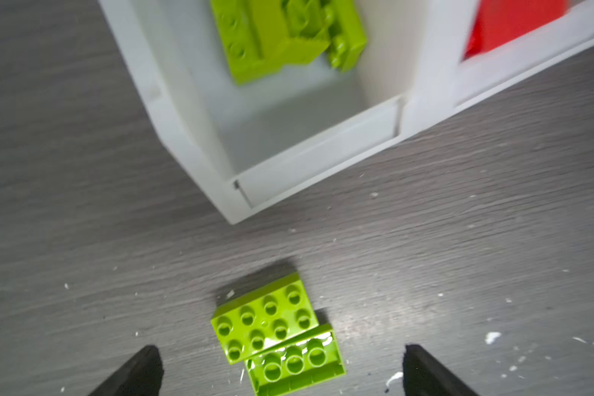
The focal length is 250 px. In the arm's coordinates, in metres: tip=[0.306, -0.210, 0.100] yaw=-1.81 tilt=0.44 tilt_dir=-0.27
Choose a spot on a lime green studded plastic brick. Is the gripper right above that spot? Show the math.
Lime green studded plastic brick: pixel (268, 316)
Where the gripper would land: (274, 298)
Error right in the image ≈ -0.004 m
Error up in the image ≈ -0.010 m
Image right, in the arm's axes = (cos(yaw), sin(yaw)) = (cos(-1.81), sin(-1.81)) = (-0.237, -0.972)
Image up, in the arm's axes = (-sin(yaw), cos(yaw)) = (0.972, -0.237)
Move = error right × image right + error up × image up = -0.004 × (-0.237, -0.972) + (-0.010) × (0.972, -0.237) = (-0.009, 0.006) m
Target = tip + move = (0.306, -0.210) + (-0.009, 0.006) = (0.297, -0.204) m
Distance to move = √((-0.009)² + 0.006²) = 0.011 m
Lined up (within 0.02 m)? 0.011 < 0.02, so yes
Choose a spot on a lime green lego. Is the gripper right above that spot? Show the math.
Lime green lego: pixel (349, 40)
Where the gripper would land: (274, 298)
Error right in the image ≈ 0.040 m
Error up in the image ≈ 0.138 m
Image right, in the arm's axes = (cos(yaw), sin(yaw)) = (cos(-1.81), sin(-1.81)) = (-0.237, -0.972)
Image up, in the arm's axes = (-sin(yaw), cos(yaw)) = (0.972, -0.237)
Move = error right × image right + error up × image up = 0.040 × (-0.237, -0.972) + 0.138 × (0.972, -0.237) = (0.125, -0.072) m
Target = tip + move = (0.306, -0.210) + (0.125, -0.072) = (0.431, -0.282) m
Distance to move = √(0.125² + (-0.072)²) = 0.144 m
Lined up (within 0.02 m)? 0.144 ≥ 0.02, so no
